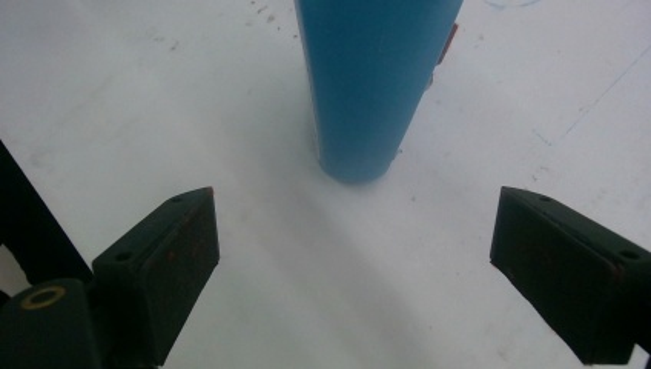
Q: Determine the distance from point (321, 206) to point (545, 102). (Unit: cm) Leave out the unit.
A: 18.9
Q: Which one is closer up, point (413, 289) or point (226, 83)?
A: point (413, 289)
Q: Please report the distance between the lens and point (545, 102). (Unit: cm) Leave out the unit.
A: 25.3
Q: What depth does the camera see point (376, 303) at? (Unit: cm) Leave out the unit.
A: 22.3
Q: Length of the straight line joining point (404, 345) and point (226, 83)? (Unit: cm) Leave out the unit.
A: 23.2
